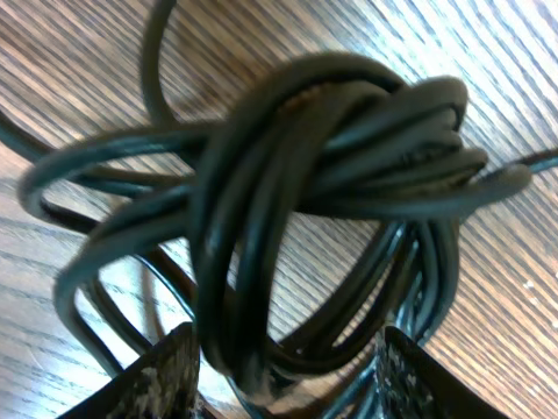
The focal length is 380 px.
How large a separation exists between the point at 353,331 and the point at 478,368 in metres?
0.052

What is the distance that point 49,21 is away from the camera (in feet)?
0.332

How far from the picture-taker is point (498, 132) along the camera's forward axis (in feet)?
0.349

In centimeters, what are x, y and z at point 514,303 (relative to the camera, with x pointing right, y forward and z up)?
(8.0, 12.4, -3.2)

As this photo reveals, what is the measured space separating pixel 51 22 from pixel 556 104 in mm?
140

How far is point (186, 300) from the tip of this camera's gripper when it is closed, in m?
0.041

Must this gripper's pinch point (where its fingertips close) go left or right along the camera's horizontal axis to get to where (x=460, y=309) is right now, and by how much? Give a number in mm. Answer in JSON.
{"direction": "right", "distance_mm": 59}

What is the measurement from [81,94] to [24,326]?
0.270ft

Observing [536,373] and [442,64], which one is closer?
[442,64]

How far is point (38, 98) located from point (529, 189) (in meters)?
0.146

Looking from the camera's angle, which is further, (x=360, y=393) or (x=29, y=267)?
(x=29, y=267)

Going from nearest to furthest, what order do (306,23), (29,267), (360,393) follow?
(360,393) → (306,23) → (29,267)

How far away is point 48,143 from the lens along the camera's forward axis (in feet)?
0.365

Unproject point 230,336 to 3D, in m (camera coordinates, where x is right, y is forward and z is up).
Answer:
(-0.010, 0.076, -0.026)

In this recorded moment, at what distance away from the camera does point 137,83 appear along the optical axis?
0.346ft

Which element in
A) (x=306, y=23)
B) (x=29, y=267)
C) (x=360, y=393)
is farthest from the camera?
(x=29, y=267)

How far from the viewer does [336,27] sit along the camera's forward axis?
99mm

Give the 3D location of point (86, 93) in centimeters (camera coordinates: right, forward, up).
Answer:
(-5.4, 10.7, 3.2)

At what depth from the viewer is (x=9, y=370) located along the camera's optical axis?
137mm

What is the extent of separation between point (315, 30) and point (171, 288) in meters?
0.086

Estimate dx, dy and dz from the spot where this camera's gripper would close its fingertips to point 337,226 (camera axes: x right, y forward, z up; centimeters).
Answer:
(1.6, 2.1, 2.9)

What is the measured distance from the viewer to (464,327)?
12.7 cm

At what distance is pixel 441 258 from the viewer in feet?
0.353

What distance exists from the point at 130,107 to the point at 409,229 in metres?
0.086

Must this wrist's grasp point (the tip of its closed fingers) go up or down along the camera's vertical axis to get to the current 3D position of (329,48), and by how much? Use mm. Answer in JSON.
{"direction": "up", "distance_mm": 77}

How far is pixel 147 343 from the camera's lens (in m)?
0.128

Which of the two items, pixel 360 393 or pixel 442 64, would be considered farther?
pixel 442 64
